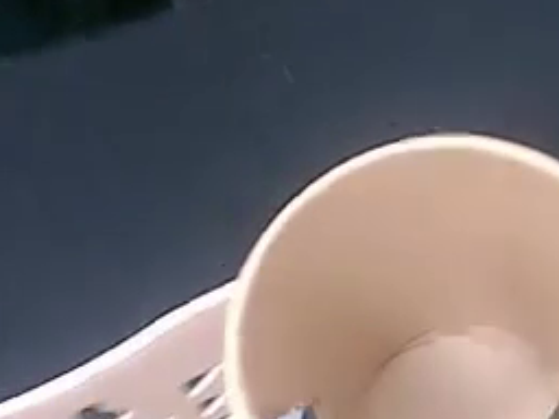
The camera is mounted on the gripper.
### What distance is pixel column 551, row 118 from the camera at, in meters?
0.378

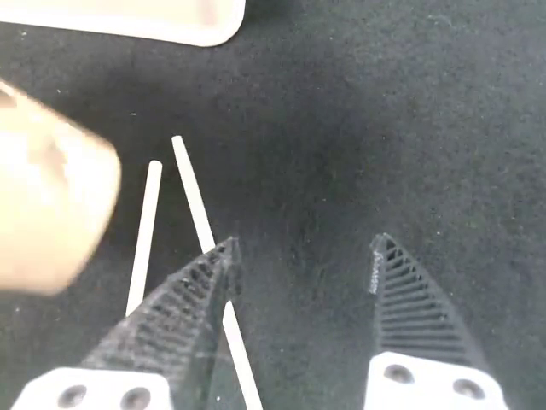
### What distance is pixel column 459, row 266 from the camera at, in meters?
0.171

